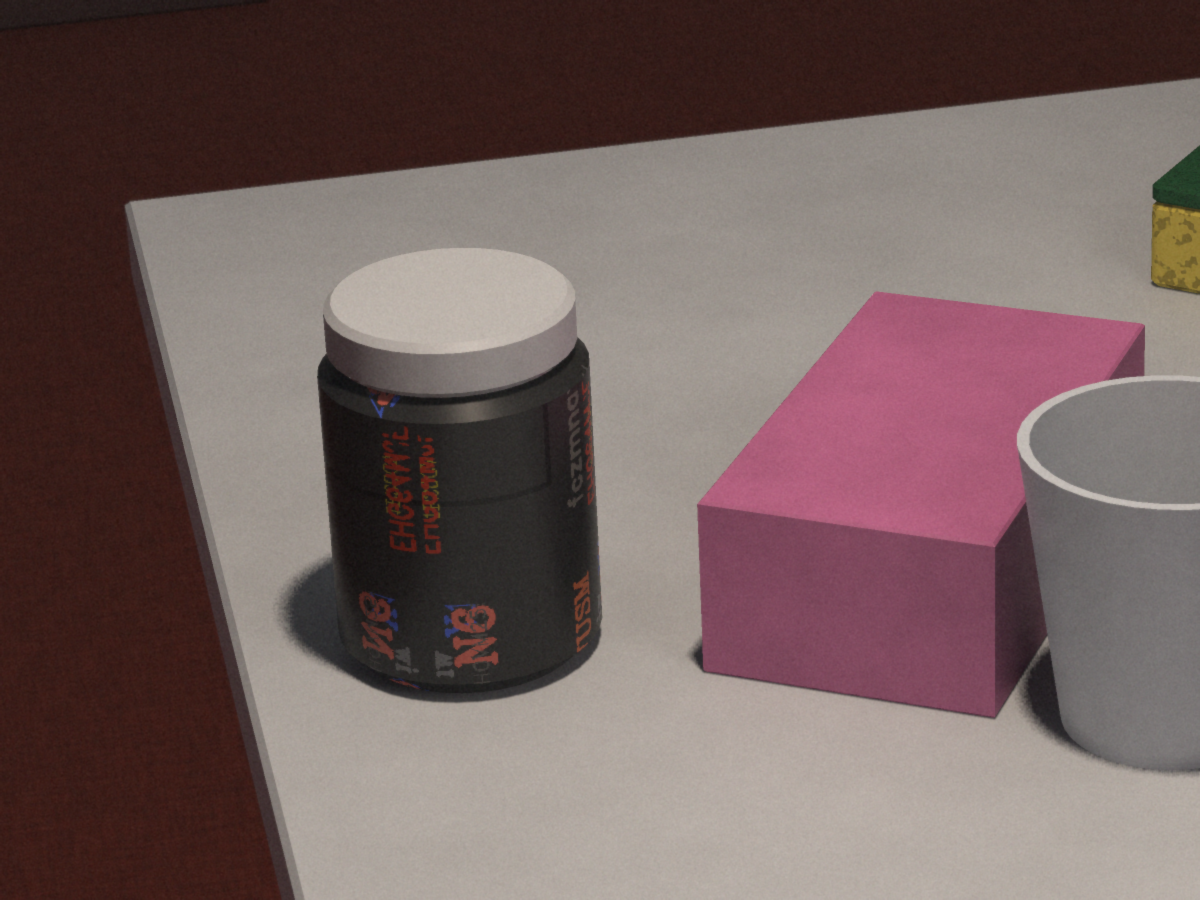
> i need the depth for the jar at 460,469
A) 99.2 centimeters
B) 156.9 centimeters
A
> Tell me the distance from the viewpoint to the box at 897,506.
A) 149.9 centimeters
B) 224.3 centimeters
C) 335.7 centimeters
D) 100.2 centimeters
D
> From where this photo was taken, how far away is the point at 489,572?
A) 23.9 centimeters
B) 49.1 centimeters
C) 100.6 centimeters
C
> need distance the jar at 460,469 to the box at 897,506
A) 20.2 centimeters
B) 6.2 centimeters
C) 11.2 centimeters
C
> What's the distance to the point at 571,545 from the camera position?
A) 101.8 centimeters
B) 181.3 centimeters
A
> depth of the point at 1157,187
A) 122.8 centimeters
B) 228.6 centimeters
A
